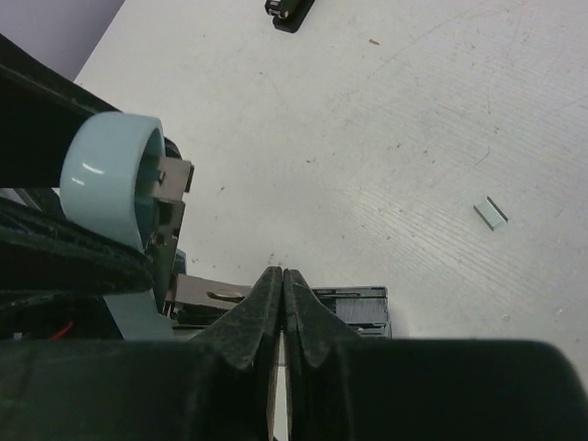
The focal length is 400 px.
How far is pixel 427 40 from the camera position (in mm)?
360

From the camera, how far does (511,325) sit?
0.922 feet

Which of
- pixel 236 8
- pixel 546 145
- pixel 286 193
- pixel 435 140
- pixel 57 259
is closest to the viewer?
pixel 57 259

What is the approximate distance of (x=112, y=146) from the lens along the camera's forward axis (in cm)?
8.2

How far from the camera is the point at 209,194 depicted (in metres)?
0.422

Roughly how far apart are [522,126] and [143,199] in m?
0.314

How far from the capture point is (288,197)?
15.00 inches

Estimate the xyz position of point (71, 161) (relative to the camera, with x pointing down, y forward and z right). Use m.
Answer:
(-0.012, 0.080, -0.046)

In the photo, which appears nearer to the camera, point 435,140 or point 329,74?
point 435,140

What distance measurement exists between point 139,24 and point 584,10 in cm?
50.9

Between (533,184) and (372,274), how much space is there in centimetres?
13.9

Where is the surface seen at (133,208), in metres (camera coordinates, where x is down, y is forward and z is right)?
(-0.003, 0.084, -0.034)

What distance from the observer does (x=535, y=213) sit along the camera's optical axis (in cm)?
29.2

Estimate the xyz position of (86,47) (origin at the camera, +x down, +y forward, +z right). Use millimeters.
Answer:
(-273, 619, -326)

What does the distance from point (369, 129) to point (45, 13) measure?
0.510 m

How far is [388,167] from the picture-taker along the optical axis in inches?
13.67

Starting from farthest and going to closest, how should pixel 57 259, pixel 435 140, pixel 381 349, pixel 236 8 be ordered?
pixel 236 8 → pixel 435 140 → pixel 57 259 → pixel 381 349

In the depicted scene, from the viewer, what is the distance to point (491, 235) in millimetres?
301

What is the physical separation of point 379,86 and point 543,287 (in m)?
0.217

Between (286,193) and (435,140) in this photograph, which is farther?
(286,193)

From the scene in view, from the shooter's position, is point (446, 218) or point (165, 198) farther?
point (446, 218)

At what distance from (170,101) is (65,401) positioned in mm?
496

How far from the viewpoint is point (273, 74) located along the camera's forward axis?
0.424 metres
